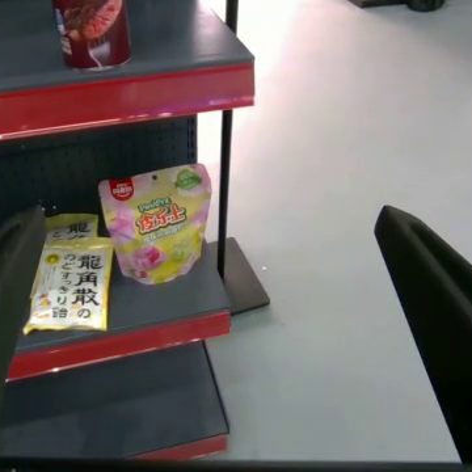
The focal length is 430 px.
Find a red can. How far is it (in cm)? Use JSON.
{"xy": [91, 20], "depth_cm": 36.5}
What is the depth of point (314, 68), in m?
2.316
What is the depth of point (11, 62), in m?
0.417
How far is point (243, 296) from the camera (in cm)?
130.8
